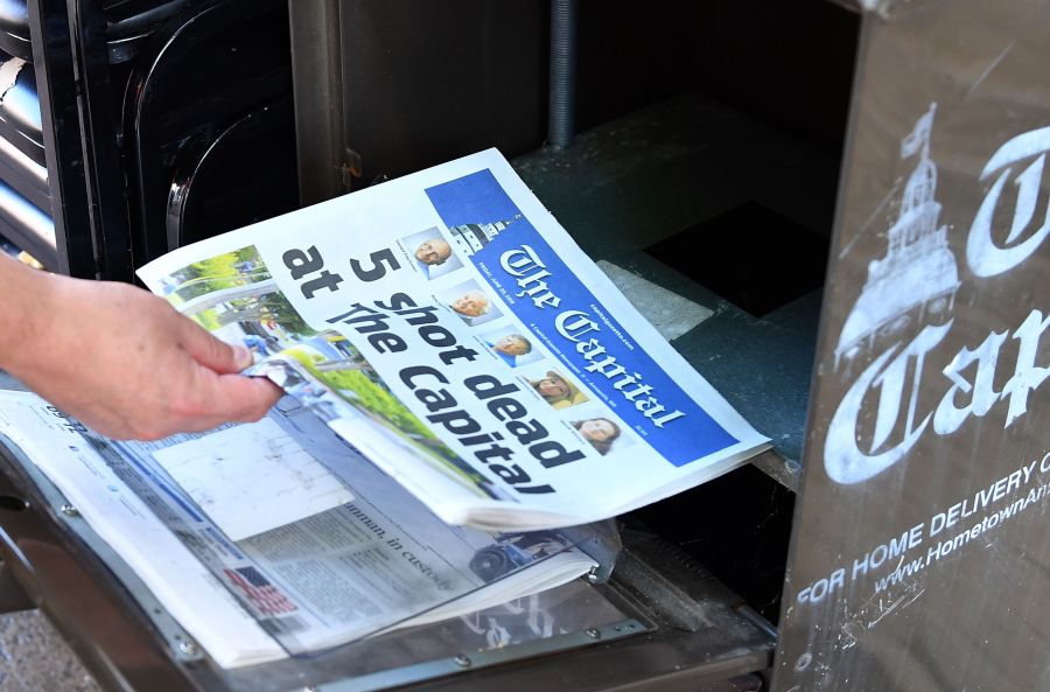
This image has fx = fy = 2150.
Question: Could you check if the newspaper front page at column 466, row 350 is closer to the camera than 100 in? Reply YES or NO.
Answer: YES

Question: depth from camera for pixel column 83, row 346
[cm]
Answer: 119.6 cm

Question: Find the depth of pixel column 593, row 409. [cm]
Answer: 129.8 cm

